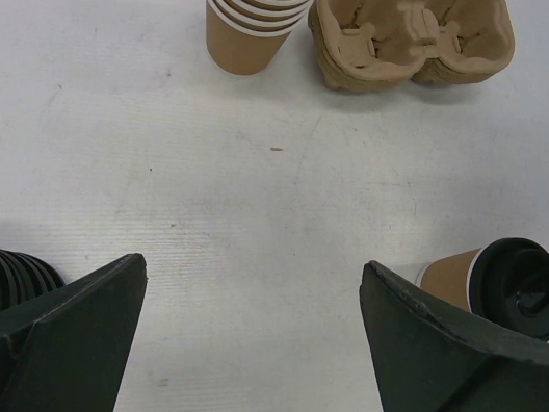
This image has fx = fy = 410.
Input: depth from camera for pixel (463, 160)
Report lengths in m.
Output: Depth: 0.458 metres.
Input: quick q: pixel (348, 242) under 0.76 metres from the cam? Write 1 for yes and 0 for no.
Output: 1
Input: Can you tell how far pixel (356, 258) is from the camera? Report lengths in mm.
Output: Roughly 396 millimetres.
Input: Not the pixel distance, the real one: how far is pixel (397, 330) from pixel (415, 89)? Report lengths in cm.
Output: Looks like 41.2 centimetres.
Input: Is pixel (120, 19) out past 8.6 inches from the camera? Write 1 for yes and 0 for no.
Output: 1
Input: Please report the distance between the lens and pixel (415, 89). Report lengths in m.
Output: It's 0.463 metres away.
